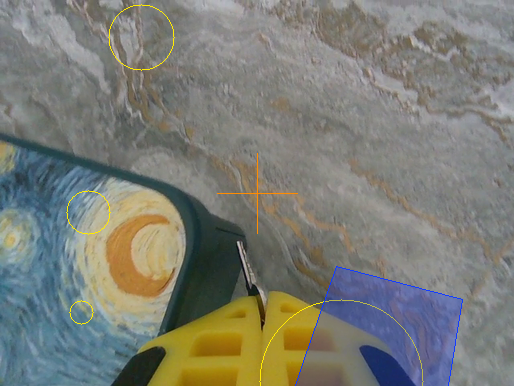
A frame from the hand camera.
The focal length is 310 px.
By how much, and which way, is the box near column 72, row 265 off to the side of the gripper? left 5.6 cm
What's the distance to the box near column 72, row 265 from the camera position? 9.1 cm
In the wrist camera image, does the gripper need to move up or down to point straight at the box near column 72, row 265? up
